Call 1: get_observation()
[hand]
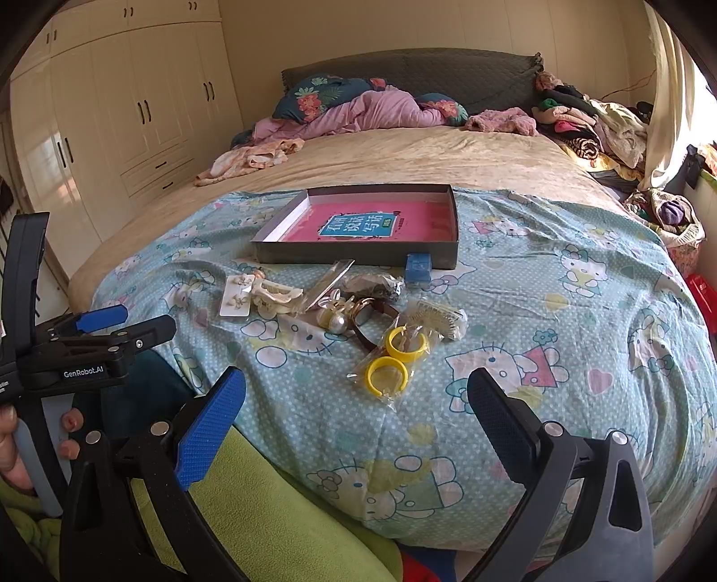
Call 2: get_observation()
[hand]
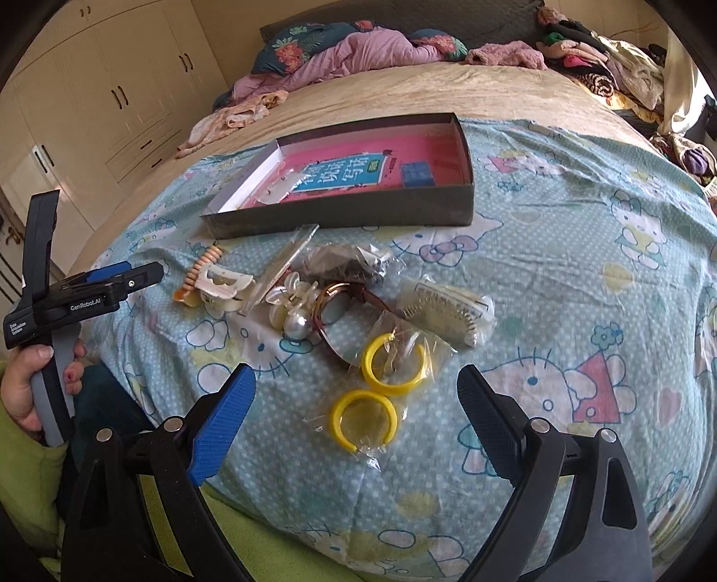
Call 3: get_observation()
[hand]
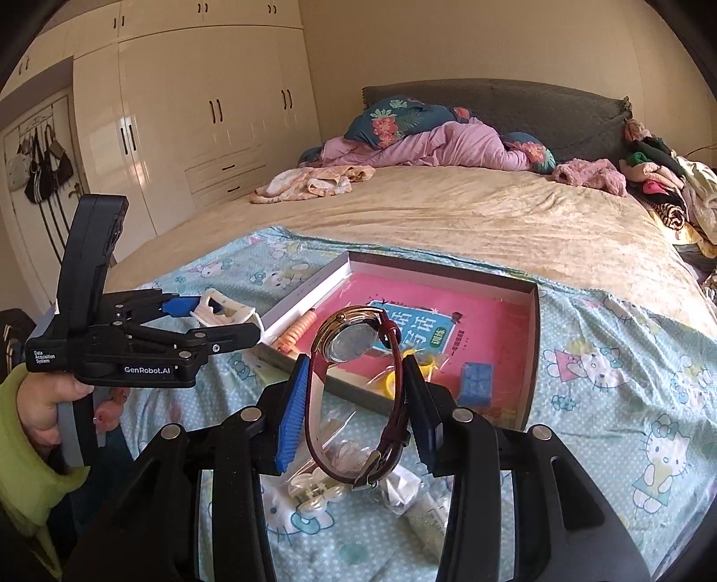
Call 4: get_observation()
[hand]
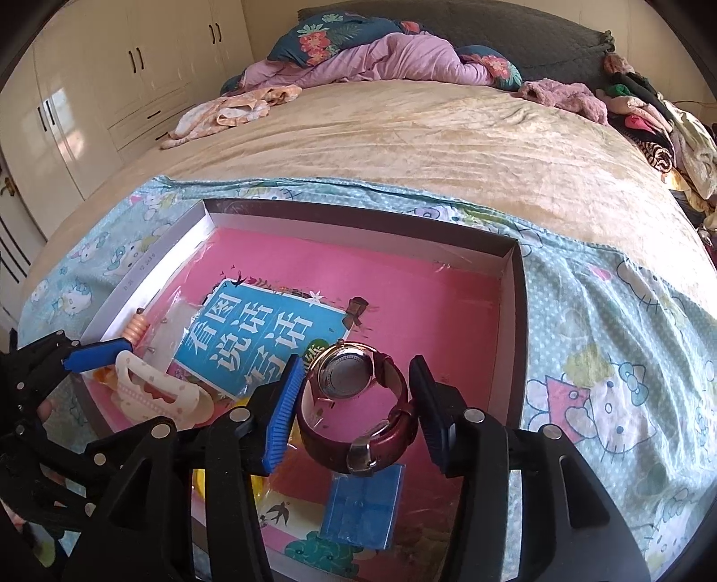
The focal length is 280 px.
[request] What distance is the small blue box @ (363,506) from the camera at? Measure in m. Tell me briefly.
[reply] Approximately 0.088m.
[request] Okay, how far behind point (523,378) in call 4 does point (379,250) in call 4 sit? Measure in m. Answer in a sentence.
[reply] It's 0.108m farther away.
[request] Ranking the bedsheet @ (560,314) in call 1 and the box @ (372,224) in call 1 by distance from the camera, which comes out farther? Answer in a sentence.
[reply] The box is farther.
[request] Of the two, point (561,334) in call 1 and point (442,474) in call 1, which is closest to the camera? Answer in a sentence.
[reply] Point (442,474) in call 1 is closer to the camera.
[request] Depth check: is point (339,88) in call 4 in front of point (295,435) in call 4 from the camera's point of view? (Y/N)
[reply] N.
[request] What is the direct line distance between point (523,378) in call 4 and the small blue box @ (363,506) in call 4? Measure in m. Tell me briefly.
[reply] Around 0.090m, point to point.
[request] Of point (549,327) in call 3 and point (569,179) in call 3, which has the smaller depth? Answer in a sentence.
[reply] Point (549,327) in call 3 is closest.
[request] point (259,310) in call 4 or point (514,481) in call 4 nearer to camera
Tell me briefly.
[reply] Point (514,481) in call 4, it seems.
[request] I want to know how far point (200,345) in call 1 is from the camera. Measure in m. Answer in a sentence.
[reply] Point (200,345) in call 1 sits about 0.298m away.
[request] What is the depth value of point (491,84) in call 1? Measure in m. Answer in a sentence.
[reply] It's roughly 1.367m from the lens.
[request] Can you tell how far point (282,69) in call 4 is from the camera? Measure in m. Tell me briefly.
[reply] Close to 0.911m.
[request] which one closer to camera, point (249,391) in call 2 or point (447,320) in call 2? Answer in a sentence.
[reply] Point (249,391) in call 2 is the nearer one.
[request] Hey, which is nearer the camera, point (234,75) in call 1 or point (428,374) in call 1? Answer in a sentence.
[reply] Point (428,374) in call 1 is nearer.
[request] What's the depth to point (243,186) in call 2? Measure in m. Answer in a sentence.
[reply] Point (243,186) in call 2 sits about 0.355m away.
